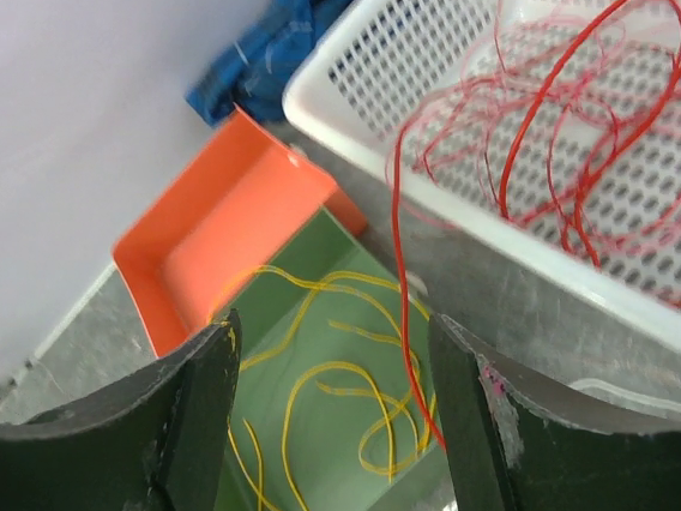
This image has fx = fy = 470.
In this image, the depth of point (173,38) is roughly 56.8 cm.
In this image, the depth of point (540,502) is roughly 6.9 cm.
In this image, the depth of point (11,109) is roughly 50.2 cm.
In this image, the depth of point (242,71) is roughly 51.2 cm.
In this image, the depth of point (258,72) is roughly 50.4 cm.
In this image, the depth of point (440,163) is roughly 38.8 cm.
